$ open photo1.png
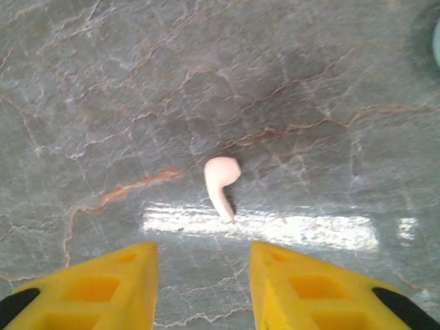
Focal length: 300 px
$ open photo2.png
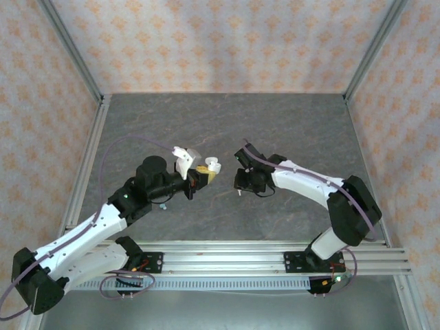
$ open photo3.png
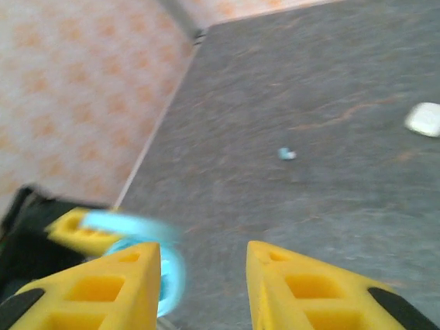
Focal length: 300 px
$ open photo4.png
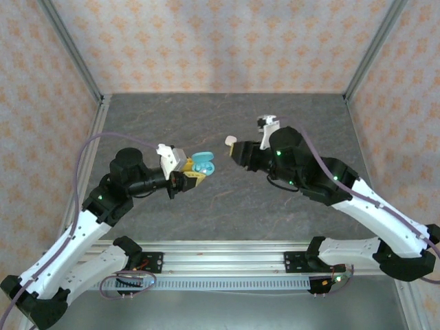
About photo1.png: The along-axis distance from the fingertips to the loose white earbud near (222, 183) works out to 5.2cm.
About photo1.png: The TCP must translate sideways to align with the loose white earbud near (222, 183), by 0.9cm right.
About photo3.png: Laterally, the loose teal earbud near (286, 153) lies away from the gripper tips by 14.3cm right.
